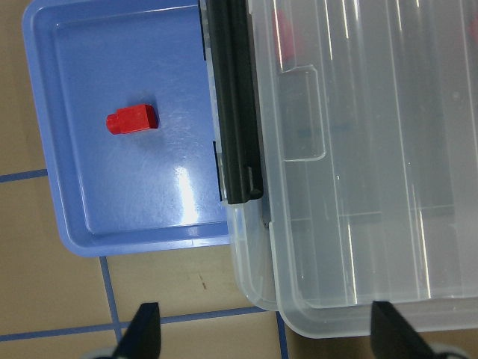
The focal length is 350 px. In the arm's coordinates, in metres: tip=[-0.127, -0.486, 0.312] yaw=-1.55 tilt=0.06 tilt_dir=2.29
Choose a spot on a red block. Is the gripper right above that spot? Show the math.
Red block: at (138, 117)
Where the gripper would land: (261, 217)
Error right in the picture ≈ -0.152 m
Error up in the picture ≈ 0.098 m
Picture right, in the arm's axes = (cos(yaw), sin(yaw)) = (cos(-1.55), sin(-1.55)) = (0.021, -1.000)
Picture up, in the arm's axes = (-sin(yaw), cos(yaw)) = (1.000, 0.021)
Move = error right * picture right + error up * picture up = -0.152 * (0.021, -1.000) + 0.098 * (1.000, 0.021) = (0.095, 0.154) m
Goal = tip + move = (-0.127, -0.486) + (0.095, 0.154) = (-0.032, -0.332) m
Distance to move = sqrt(0.095^2 + 0.154^2) = 0.181 m
Lined up (within 0.02 m)? 0.181 >= 0.02, so no
